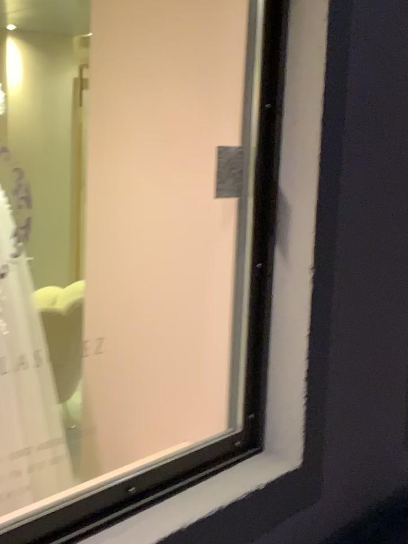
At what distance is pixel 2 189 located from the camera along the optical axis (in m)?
1.93

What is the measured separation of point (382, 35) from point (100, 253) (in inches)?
46.6

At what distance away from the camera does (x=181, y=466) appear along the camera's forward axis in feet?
8.51

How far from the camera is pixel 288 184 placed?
280 centimetres

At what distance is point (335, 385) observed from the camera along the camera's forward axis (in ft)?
9.80

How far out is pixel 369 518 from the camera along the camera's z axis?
329cm

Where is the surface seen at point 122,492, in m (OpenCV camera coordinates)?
(-0.22, 0.58, 2.39)

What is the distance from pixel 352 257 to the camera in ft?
9.93

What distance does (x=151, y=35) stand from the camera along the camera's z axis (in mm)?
2936

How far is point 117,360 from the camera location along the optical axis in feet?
10.2

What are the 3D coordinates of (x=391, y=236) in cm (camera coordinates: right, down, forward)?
(65, -12, 325)

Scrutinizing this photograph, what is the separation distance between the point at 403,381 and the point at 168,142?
1.32m

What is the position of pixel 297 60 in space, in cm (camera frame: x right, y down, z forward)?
(27, -63, 275)

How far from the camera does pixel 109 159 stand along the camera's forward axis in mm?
3092
